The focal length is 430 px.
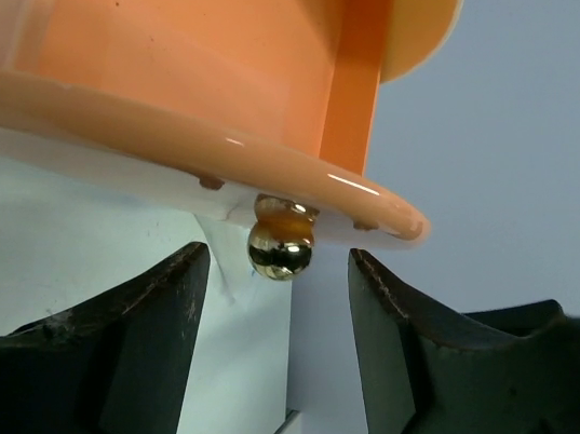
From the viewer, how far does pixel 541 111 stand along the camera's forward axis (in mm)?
542

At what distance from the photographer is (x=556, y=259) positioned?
0.548 metres

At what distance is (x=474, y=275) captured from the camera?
589 mm

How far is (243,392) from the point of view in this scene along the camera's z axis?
547 mm

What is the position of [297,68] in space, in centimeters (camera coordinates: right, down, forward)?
(0.4, -7.5, 21.2)

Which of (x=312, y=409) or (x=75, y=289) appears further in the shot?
(x=312, y=409)

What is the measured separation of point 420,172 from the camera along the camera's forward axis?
0.609 m

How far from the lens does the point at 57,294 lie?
0.960 feet

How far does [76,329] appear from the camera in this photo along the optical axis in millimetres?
74

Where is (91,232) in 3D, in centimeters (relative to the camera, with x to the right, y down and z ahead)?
(-14.7, 1.2, 31.4)

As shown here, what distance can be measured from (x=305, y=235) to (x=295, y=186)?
0.059 metres

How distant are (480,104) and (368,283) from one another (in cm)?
54.7

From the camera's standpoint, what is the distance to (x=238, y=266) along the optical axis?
512mm

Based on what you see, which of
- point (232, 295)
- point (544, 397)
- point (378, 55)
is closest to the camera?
point (544, 397)

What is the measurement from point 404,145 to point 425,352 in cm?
58.5

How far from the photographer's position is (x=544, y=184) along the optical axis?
547 mm

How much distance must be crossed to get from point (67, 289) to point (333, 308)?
44.9cm

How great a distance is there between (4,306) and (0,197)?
67 millimetres

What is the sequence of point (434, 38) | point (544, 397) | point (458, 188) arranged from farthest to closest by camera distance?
point (458, 188)
point (434, 38)
point (544, 397)

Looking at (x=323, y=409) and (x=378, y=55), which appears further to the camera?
(x=323, y=409)

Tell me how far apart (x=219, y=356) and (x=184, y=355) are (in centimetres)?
38.7

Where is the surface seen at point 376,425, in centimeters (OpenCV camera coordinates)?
(2.1, 5.0, 10.1)

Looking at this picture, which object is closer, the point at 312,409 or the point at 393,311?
the point at 393,311
